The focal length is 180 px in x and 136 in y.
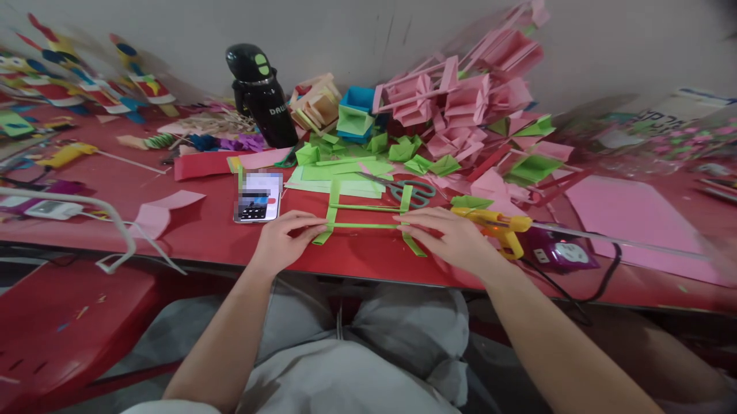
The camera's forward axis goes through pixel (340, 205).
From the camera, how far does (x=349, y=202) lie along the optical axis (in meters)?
0.364

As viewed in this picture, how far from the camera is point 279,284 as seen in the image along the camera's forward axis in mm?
415

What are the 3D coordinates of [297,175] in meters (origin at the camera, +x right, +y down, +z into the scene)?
(-0.100, -0.093, 0.420)

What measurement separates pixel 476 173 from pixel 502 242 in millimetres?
200

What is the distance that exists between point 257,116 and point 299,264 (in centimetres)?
41.7

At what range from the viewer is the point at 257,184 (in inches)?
14.93

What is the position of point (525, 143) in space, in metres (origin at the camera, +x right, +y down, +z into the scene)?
(0.394, -0.176, 0.387)

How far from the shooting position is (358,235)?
321mm

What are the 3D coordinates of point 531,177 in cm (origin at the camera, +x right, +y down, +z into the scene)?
(38.0, -7.5, 36.1)

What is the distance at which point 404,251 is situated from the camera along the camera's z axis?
0.996 ft

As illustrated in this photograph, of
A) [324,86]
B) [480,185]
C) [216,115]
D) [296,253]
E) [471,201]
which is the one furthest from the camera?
[216,115]

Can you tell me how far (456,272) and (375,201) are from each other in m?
0.205

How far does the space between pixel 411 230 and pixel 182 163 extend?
1.696 ft

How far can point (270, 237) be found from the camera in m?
0.250

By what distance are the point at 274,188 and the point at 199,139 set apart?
29.4cm

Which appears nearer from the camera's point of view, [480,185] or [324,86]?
[480,185]

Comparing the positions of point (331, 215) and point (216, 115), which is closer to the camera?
point (331, 215)

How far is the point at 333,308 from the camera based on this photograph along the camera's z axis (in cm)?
43.0

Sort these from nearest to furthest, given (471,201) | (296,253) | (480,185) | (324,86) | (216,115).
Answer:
(296,253)
(471,201)
(480,185)
(324,86)
(216,115)

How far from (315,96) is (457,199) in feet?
1.489

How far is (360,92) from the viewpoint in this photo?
410 millimetres

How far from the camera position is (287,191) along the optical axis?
15.39 inches
